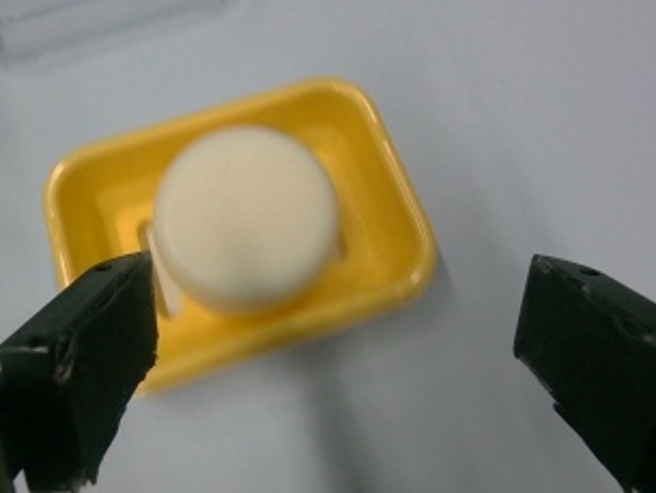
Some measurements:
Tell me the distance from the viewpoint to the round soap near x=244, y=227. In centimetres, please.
15.2 centimetres
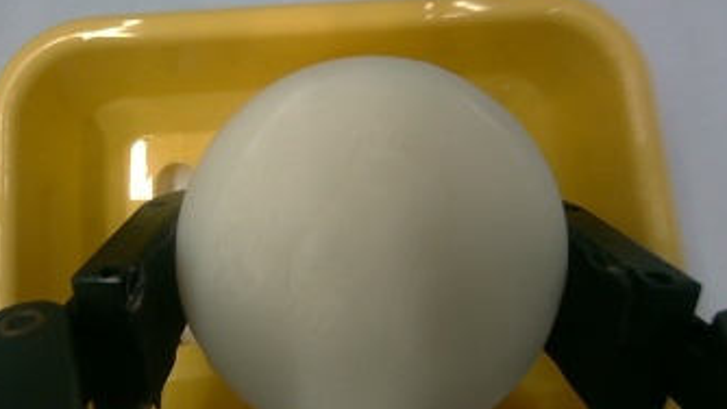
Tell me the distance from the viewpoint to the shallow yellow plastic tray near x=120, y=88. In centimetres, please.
10.4 centimetres
